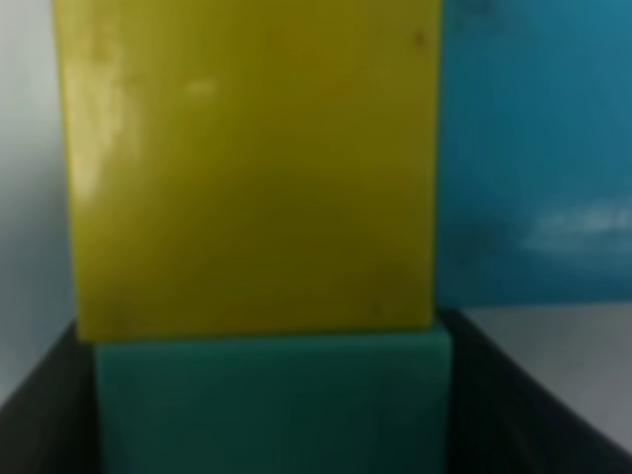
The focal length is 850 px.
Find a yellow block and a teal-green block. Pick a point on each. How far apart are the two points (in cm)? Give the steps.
Yellow block: at (252, 152), depth ≈ 9.3 cm
Teal-green block: at (270, 405), depth ≈ 10.1 cm
Difference in the image plane ≈ 3.0 cm
Depth difference = 10.1 - 9.3 = 0.8 cm
Distance = √(difference in the image plane² + depth difference²) = √(3.0² + 0.8²) = 3.1 cm
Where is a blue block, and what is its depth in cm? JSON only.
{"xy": [555, 123], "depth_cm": 9.4}
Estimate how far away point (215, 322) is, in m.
0.098
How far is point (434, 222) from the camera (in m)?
0.095
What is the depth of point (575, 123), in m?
0.094
